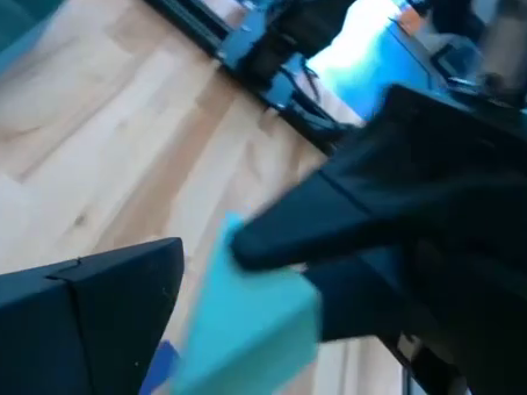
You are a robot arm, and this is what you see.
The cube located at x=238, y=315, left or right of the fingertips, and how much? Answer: left 0.7 inches
